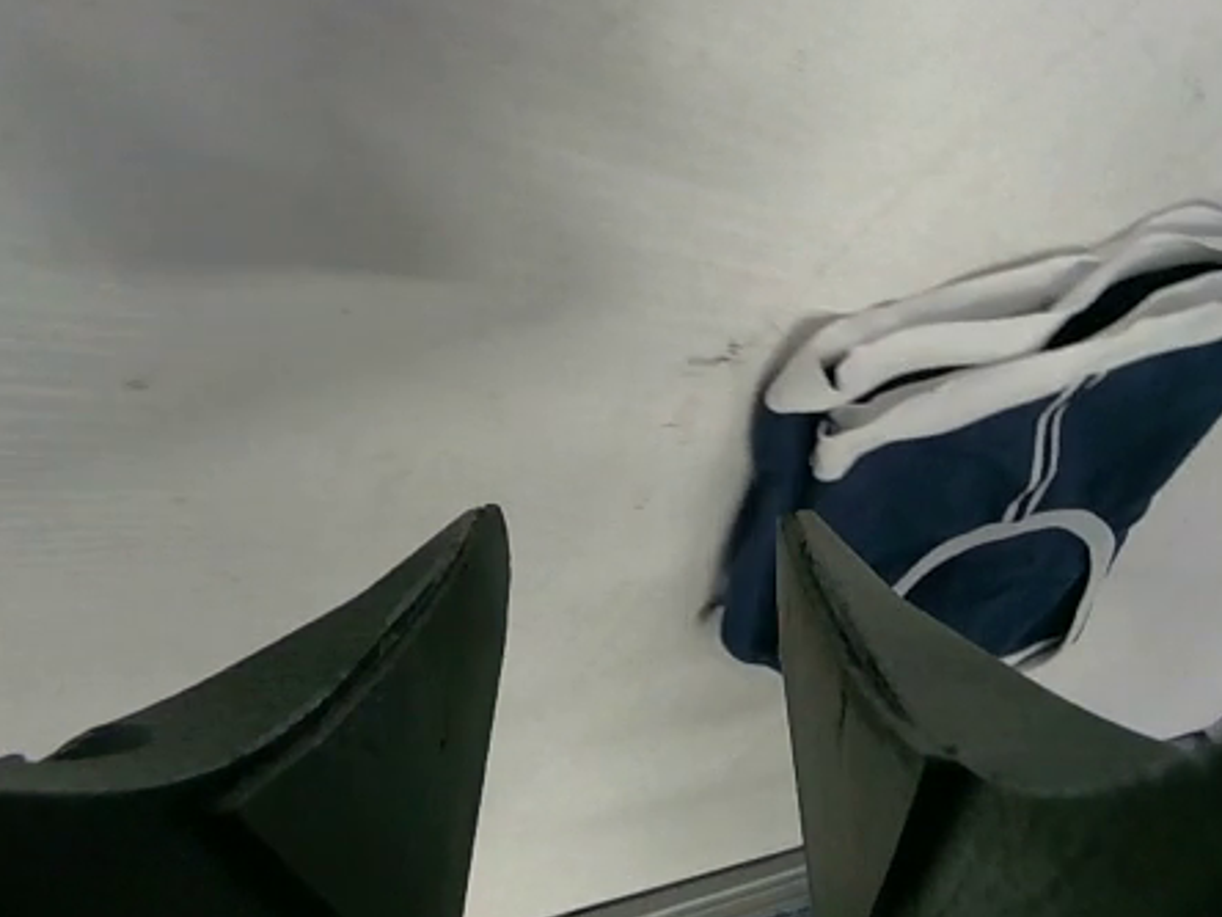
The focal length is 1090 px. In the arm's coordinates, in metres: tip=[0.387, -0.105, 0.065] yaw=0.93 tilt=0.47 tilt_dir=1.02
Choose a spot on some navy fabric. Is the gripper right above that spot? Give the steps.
Navy fabric: at (1132, 419)
Spot straight below the gripper: (514, 292)
Offset right in the image ≈ 0.158 m
Offset up in the image ≈ -0.098 m
Image right, in the arm's axes = (cos(yaw), sin(yaw)) = (cos(0.93), sin(0.93)) = (0.598, 0.802)
Image up, in the arm's axes = (-sin(yaw), cos(yaw)) = (-0.802, 0.598)
Move = offset right × image right + offset up × image up = 0.158 × (0.598, 0.802) + (-0.098) × (-0.802, 0.598) = (0.173, 0.068) m
Goal = tip + move = (0.387, -0.105) + (0.173, 0.068) = (0.560, -0.037) m
Distance to move = √(0.173² + 0.068²) = 0.186 m
Lined up (within 0.02 m)? 0.186 ≥ 0.02, so no
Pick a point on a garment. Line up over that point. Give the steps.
Garment: at (983, 430)
Spot straight below the gripper: (514, 292)
Offset right in the image ≈ 0.106 m
Offset up in the image ≈ -0.078 m
Image right, in the arm's axes = (cos(yaw), sin(yaw)) = (cos(0.93), sin(0.93)) = (0.598, 0.802)
Image up, in the arm's axes = (-sin(yaw), cos(yaw)) = (-0.802, 0.598)
Move = offset right × image right + offset up × image up = 0.106 × (0.598, 0.802) + (-0.078) × (-0.802, 0.598) = (0.126, 0.038) m
Goal = tip + move = (0.387, -0.105) + (0.126, 0.038) = (0.513, -0.067) m
Distance to move = √(0.126² + 0.038²) = 0.132 m
Lined up before moving (within 0.02 m)? 0.132 ≥ 0.02, so no
